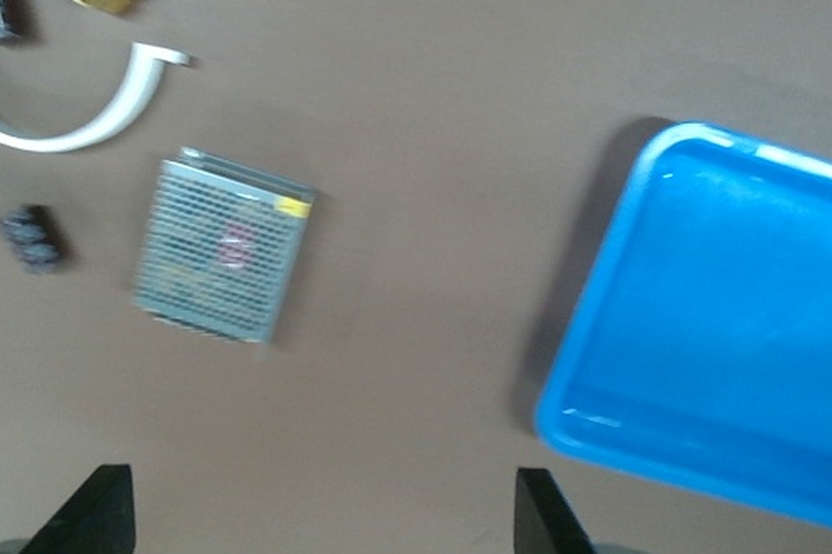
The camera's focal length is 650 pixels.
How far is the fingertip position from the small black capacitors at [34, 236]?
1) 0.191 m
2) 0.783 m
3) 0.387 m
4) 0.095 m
3
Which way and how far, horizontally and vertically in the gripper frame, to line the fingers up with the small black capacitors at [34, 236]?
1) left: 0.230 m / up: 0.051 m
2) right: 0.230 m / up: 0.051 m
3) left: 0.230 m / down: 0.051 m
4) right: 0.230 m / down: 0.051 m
1
